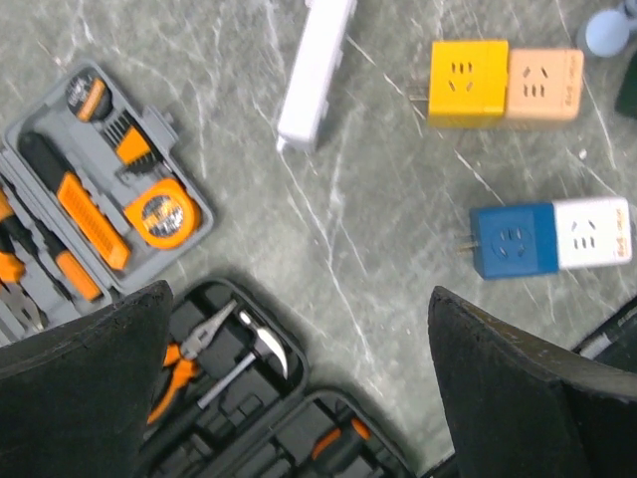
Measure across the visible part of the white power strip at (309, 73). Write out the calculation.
Real size ≈ 3.0 cm
Opposite edges: (293, 70), (330, 78)
Apparent size = √((330 - 293)² + (78 - 70)²) = 38 px
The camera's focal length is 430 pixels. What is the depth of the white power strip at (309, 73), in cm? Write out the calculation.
Distance = focal length · real size / apparent size = 430 · 3.0 / 38 = 33.9 cm
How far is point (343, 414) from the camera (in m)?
0.418
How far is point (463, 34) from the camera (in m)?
0.400
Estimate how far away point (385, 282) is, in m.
0.420
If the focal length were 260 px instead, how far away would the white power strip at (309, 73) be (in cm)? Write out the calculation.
Distance = focal length · real size / apparent size = 260 · 3.0 / 38 = 20.5 cm
